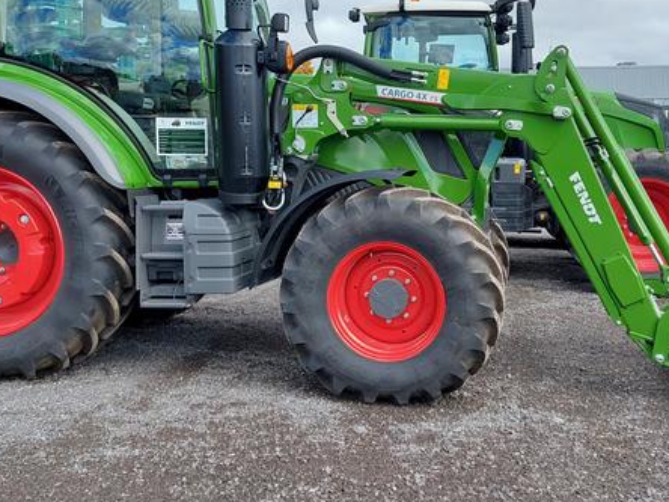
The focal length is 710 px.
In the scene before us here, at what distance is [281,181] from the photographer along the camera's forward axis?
3.92m

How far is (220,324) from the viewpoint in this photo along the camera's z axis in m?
5.13

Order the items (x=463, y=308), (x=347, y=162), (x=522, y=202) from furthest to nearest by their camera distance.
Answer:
(x=522, y=202), (x=347, y=162), (x=463, y=308)

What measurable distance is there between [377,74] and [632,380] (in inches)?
86.1

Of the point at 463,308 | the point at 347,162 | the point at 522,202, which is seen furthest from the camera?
the point at 522,202

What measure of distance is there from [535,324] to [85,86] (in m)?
3.41

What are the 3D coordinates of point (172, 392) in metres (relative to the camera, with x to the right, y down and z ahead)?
(-0.83, 0.72, 3.80)

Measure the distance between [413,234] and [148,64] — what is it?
1.84 metres

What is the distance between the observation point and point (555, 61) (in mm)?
3558

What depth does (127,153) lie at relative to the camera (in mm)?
3892

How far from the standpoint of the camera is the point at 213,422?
11.1 ft

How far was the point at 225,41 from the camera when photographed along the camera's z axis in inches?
143

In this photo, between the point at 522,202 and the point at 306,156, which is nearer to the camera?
the point at 306,156

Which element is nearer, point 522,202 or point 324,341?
point 324,341

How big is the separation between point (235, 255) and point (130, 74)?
4.10 feet

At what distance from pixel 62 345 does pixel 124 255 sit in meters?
0.56

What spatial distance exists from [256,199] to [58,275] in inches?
45.0

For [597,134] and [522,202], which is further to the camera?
[522,202]

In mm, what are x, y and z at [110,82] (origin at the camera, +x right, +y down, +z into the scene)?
(-1285, -975, 4056)

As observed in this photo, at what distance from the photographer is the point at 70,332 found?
3847 mm

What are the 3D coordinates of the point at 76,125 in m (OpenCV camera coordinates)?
(-1.35, -0.66, 3.72)

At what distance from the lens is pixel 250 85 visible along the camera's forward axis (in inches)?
145

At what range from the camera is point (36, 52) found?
13.5ft
